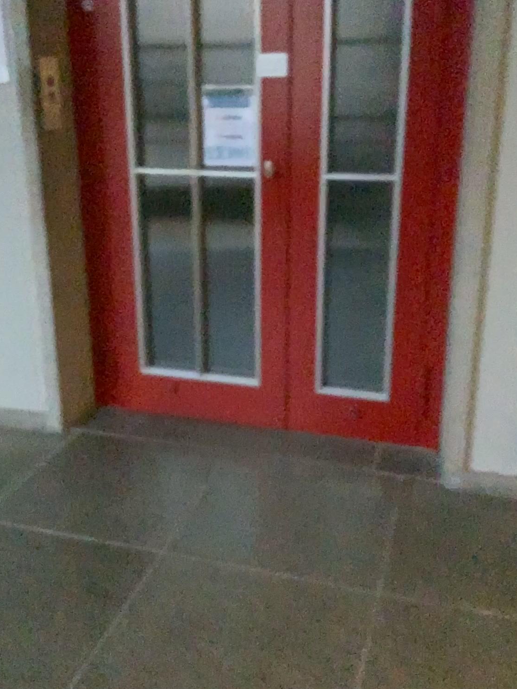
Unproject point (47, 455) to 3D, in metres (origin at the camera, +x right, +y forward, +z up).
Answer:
(-0.83, 2.97, -0.44)

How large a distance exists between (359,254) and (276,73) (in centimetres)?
74

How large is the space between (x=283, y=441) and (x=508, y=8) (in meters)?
1.79

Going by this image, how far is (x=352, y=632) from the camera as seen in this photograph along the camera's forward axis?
2.05 meters

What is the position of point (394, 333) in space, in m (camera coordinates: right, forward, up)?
(0.52, 2.89, 0.04)

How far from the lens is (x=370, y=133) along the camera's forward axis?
2.69m

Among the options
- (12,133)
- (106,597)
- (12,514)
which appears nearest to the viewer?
(106,597)

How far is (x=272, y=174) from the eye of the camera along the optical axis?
283 cm

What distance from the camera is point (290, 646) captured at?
2001mm

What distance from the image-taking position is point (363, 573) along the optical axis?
7.51ft

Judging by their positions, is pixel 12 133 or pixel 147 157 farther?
pixel 147 157

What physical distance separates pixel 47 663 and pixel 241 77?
2.05 meters

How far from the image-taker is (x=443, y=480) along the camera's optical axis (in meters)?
2.76

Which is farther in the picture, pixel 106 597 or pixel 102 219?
pixel 102 219

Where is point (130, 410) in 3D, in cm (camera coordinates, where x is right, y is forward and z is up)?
(-56, 332, -29)

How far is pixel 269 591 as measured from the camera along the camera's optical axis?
2207 millimetres

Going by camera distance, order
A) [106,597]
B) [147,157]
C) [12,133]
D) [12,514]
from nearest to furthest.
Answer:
[106,597] → [12,514] → [12,133] → [147,157]

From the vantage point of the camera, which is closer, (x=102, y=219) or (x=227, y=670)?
(x=227, y=670)

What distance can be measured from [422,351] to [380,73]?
104 cm

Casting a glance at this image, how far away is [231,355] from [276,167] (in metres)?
0.95

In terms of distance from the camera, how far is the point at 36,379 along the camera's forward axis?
3.14m

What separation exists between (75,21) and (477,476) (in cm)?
229

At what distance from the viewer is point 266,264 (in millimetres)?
2944
